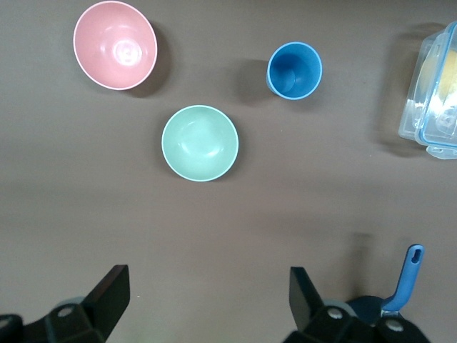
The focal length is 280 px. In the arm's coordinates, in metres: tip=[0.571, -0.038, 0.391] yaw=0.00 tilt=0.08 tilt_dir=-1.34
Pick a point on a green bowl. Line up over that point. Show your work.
Green bowl: at (198, 137)
Spot straight below the gripper: (218, 167)
Gap right in the picture ≈ -0.037 m
Gap up in the picture ≈ 0.054 m
Picture right, in the arm's axes = (cos(yaw), sin(yaw)) = (cos(0.00), sin(0.00)) = (1.000, 0.000)
Picture up, in the arm's axes = (-sin(yaw), cos(yaw)) = (0.000, 1.000)
Move = gap right * picture right + gap up * picture up = -0.037 * (1.000, 0.000) + 0.054 * (0.000, 1.000) = (-0.037, 0.054) m
New position = tip + move = (0.571, -0.038) + (-0.037, 0.054) = (0.534, 0.016) m
Distance to move = sqrt((-0.037)^2 + 0.054^2) = 0.065 m
Already lined up (within 0.02 m)? 0.065 >= 0.02, so no
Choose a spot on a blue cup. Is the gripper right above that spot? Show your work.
Blue cup: at (294, 71)
Spot straight below the gripper: (218, 167)
Gap right in the picture ≈ 0.143 m
Gap up in the picture ≈ 0.175 m
Picture right, in the arm's axes = (cos(yaw), sin(yaw)) = (cos(0.00), sin(0.00)) = (1.000, 0.000)
Picture up, in the arm's axes = (-sin(yaw), cos(yaw)) = (0.000, 1.000)
Move = gap right * picture right + gap up * picture up = 0.143 * (1.000, 0.000) + 0.175 * (0.000, 1.000) = (0.143, 0.175) m
New position = tip + move = (0.571, -0.038) + (0.143, 0.175) = (0.714, 0.137) m
Distance to move = sqrt(0.143^2 + 0.175^2) = 0.226 m
Lined up (within 0.02 m)? 0.226 >= 0.02, so no
